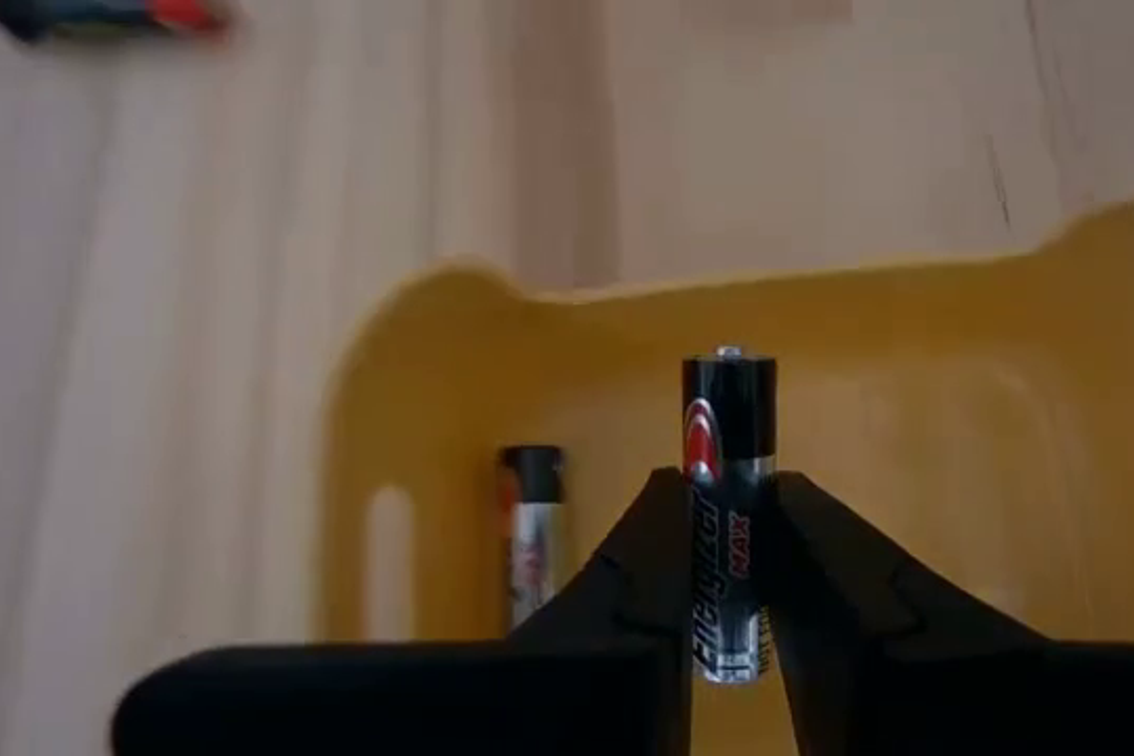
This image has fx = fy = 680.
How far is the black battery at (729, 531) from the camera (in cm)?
9.5
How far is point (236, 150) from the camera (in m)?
0.184
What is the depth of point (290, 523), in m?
0.161
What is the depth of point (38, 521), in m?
0.165
